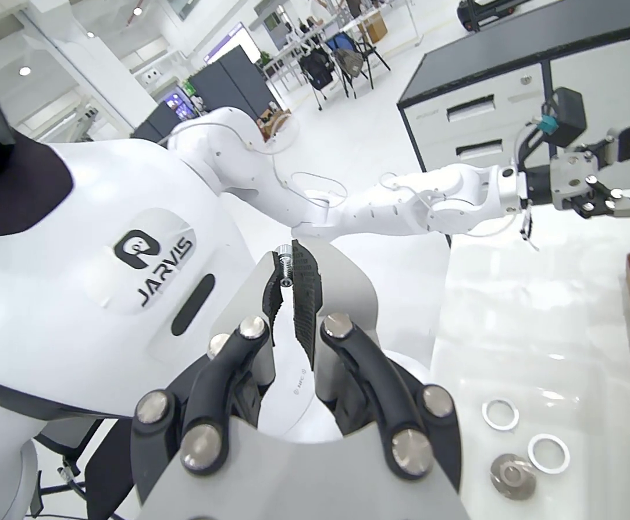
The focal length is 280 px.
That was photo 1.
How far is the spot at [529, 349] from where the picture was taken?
About 0.44 meters.
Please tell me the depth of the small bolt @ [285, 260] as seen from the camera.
The camera is 0.13 meters from the small bolt @ [285, 260].
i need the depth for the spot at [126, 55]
I'd say 4.64 meters.
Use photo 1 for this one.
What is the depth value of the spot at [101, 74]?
3.85 meters, roughly.
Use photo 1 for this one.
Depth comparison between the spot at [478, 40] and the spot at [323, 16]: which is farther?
The spot at [323, 16] is the more distant one.
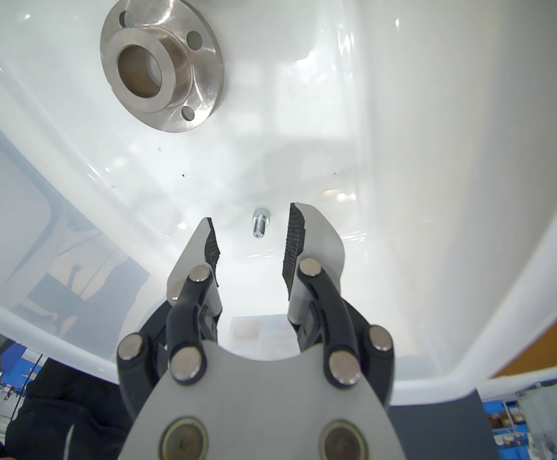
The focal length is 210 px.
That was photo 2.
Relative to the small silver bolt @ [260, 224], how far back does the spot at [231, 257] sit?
Just about 0.05 meters.
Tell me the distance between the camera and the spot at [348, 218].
It's about 0.15 meters away.
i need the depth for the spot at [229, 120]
Roughly 0.11 meters from the viewpoint.
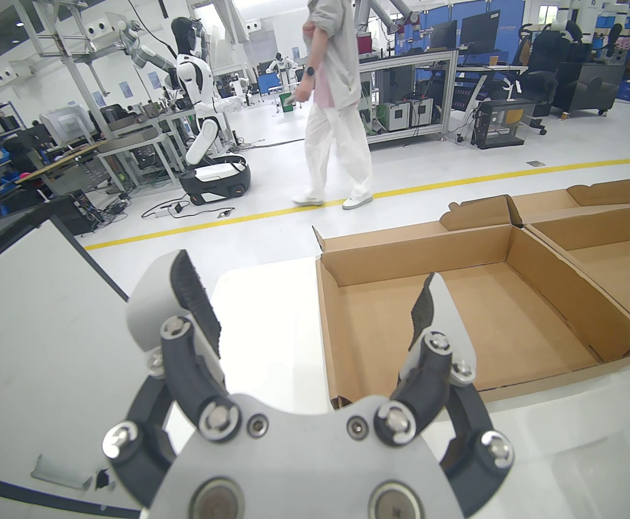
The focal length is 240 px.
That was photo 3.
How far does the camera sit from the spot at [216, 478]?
Roughly 0.05 meters.
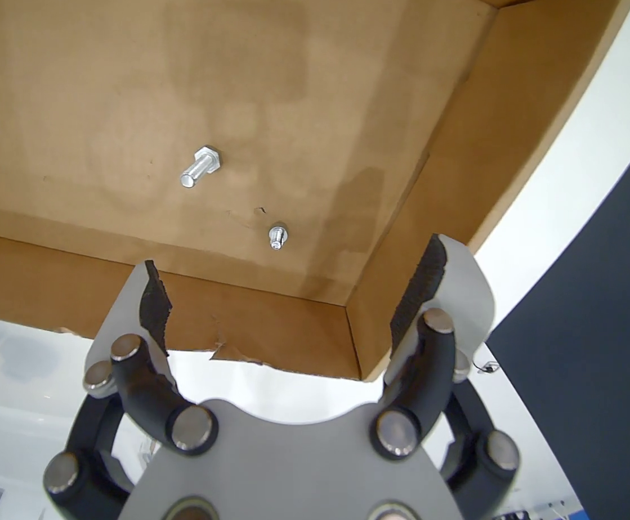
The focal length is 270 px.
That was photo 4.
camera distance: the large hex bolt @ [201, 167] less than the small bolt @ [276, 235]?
Yes.
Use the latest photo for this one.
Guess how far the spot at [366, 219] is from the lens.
I'd say 0.18 meters.
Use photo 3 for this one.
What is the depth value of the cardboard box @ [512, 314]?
The camera is 0.31 meters from the cardboard box @ [512, 314].
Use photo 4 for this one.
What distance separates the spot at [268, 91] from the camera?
Approximately 0.13 meters.
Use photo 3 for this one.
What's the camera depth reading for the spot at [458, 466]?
Roughly 0.06 meters.
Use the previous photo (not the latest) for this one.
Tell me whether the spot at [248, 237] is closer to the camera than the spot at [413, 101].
Yes.
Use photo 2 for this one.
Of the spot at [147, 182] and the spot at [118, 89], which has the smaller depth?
The spot at [118, 89] is closer to the camera.
